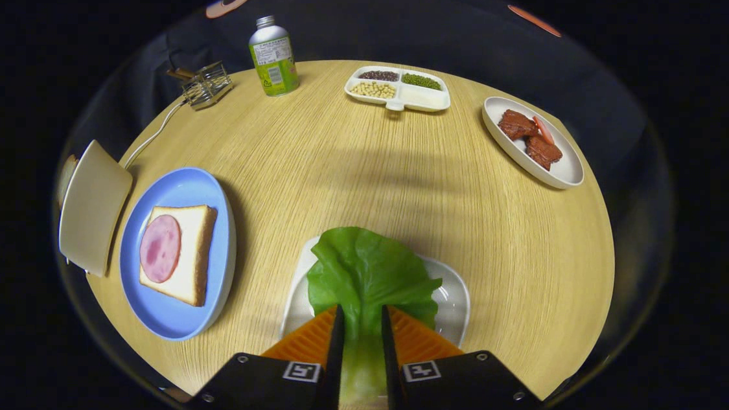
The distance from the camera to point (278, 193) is 20.5 centimetres.
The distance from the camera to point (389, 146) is 23.7 centimetres.
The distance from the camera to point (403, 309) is 12.9 centimetres.
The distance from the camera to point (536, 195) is 20.7 centimetres.
